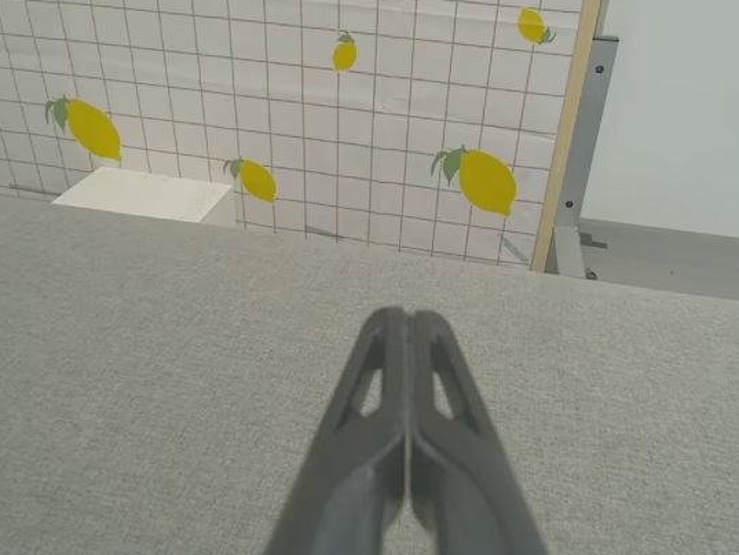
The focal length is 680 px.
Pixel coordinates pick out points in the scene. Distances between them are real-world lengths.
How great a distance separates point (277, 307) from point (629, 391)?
191 millimetres

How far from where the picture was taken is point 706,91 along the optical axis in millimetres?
927

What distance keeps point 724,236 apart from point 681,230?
0.063 m

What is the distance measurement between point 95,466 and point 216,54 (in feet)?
2.309

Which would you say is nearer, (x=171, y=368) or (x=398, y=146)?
(x=171, y=368)

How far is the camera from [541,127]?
829mm

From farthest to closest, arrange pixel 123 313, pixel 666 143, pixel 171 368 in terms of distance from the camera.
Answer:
pixel 666 143 > pixel 123 313 > pixel 171 368

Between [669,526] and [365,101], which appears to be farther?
[365,101]

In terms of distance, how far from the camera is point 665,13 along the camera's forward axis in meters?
0.887

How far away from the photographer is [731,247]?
3.406 ft

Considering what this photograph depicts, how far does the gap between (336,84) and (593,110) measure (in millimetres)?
378

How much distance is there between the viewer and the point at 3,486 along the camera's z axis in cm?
27.3

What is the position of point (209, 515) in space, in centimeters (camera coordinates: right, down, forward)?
(-6.1, 9.2, 26.5)

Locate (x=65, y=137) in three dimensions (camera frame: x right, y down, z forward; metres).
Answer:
(-0.445, -0.206, 1.000)

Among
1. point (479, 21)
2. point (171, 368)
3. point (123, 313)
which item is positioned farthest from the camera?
point (479, 21)

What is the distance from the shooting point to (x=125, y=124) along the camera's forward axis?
0.966 meters

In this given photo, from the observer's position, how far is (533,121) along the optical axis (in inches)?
32.59

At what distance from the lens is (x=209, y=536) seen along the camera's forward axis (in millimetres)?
258

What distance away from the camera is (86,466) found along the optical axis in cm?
28.2

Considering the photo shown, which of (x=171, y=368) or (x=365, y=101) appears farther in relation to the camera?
(x=365, y=101)

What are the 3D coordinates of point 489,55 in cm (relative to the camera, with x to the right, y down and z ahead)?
(14.4, -26.3, 79.8)

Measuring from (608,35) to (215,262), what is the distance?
2.380 ft

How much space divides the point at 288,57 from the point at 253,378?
0.623 meters
